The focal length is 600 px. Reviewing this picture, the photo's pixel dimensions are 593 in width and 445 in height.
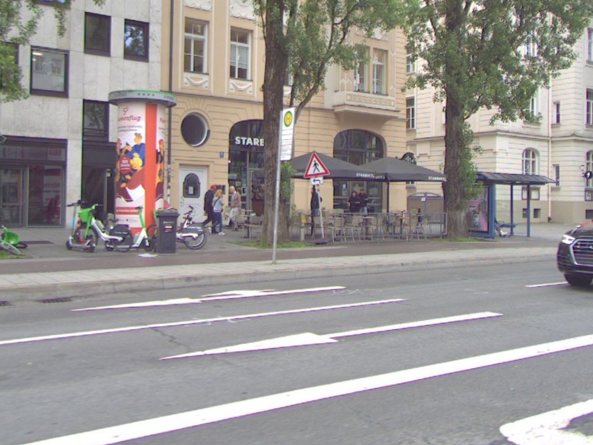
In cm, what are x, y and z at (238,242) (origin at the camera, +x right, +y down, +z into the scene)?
(-168, 55, 1686)

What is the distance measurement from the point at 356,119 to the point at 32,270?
22812 mm

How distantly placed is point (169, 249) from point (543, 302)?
352 inches

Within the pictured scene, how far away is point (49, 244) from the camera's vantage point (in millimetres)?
15087

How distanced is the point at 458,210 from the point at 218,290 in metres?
16.2

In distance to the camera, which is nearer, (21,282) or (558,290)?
(21,282)

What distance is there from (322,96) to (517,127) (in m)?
15.9

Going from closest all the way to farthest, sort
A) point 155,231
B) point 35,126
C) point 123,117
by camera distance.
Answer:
point 155,231 → point 123,117 → point 35,126

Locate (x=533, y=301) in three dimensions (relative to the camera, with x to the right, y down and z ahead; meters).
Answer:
(3.33, 1.06, 9.01)

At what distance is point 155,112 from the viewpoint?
1629 centimetres

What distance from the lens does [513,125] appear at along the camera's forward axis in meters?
39.0

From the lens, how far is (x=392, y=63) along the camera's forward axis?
106ft

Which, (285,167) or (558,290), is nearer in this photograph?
(558,290)

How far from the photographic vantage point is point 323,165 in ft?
61.4

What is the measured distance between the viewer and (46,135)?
71.0ft

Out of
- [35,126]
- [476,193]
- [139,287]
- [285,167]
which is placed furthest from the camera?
[476,193]

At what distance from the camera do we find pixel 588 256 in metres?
11.2

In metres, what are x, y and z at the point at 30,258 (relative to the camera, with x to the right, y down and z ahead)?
(-5.62, 0.74, 12.12)

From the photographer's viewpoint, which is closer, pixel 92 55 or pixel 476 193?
pixel 92 55

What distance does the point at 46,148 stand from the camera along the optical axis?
2476cm

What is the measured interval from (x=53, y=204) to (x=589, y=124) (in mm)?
34662

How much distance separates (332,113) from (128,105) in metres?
15.6

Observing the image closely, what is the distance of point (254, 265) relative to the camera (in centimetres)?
1187
